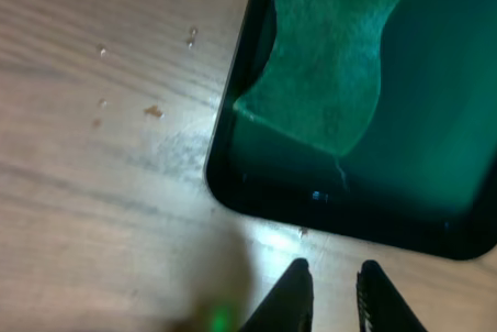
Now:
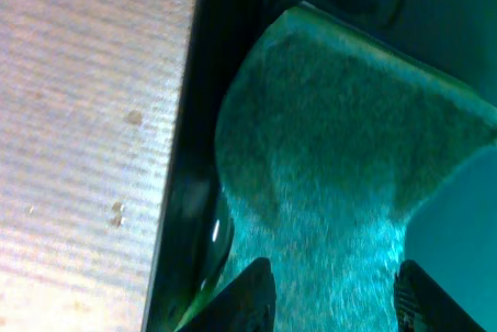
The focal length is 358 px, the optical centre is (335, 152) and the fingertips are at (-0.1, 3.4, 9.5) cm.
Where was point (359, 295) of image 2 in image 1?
[354, 72]
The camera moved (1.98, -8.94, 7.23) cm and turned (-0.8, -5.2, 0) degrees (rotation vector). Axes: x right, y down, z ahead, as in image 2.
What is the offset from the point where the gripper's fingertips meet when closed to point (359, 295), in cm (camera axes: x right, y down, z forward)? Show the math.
Same point in image 1: (354, 72)
Lens distortion: small
Without the rotation = (354, 72) rotated by (0.8, 5.2, 0) degrees = (387, 66)
Disparity in y = 66 - 295 = -229 px
Pixels from centre = 66 - 152 = -86 px
Depth = (focal length * move down - pixels from centre * move ahead) / disparity = (358 * (-8.94) - (-86) * 7.23) / (-229) = (-3200.52 - (-621.78)) / (-229) = -2578.74 / (-229) = 11.3 cm
Right of the camera = (x - centre x) * depth / focal length = (359 - 335) * 11.3 / 358 = 0.8 cm
Down from the camera = (y - centre y) * depth / focal length = (295 - 152) * 11.3 / 358 = 4.5 cm
Offset = (right, down, depth) - fingertips = (0.8, 4.5, 11.3) - (-0.1, 3.4, 9.5) = (0.9, 1.1, 1.8) cm
Between the fingers? no
